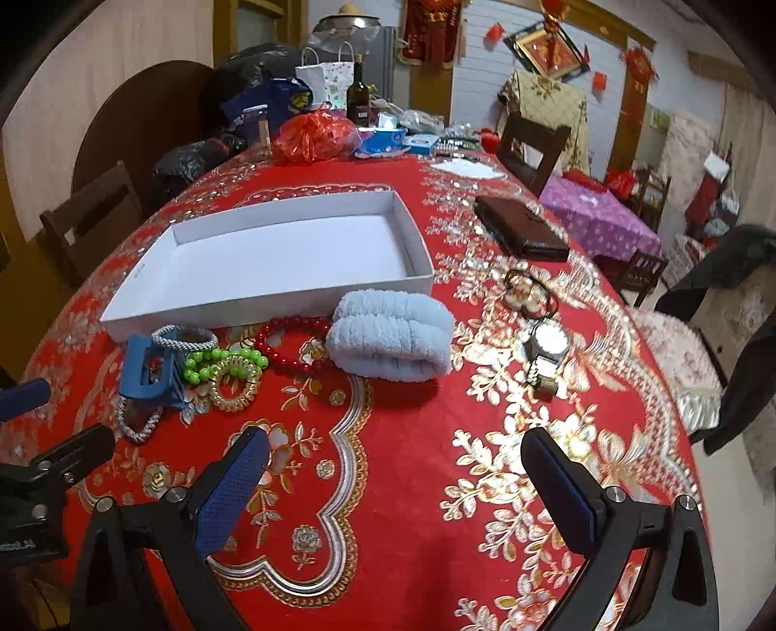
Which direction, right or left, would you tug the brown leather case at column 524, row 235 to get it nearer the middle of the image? Left
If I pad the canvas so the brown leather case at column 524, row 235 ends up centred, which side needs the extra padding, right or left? Right
